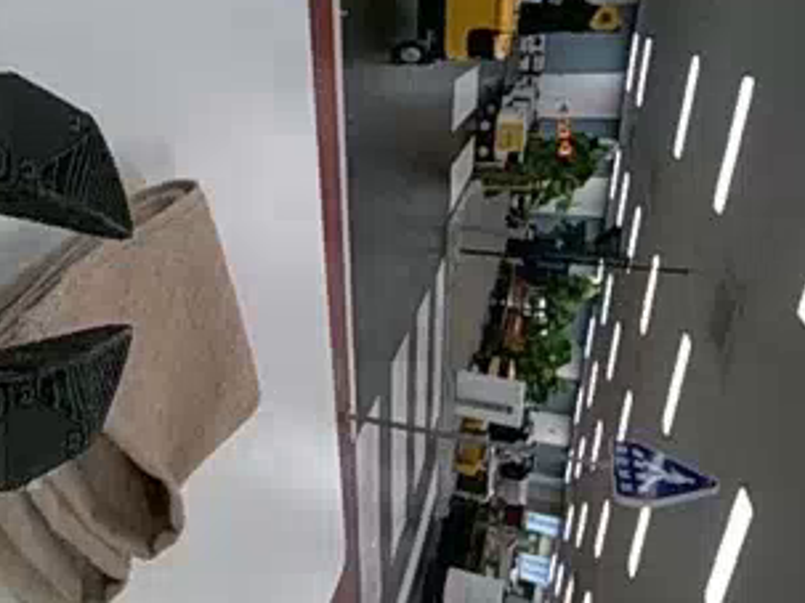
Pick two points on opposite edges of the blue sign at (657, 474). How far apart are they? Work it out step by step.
Real size: about 46.2 cm
Edges: (615, 474), (702, 474)
Size in the image = 702 - 615 = 87 px
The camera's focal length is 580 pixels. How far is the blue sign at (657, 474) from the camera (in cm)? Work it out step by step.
Depth = focal length * real size / size in the image = 580 * 46.2 / 87 = 308.0 cm
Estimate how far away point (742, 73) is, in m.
5.436
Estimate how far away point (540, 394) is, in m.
10.210
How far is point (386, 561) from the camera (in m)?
5.244
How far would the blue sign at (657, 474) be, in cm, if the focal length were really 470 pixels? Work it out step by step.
Depth = focal length * real size / size in the image = 470 * 46.2 / 87 = 249.6 cm
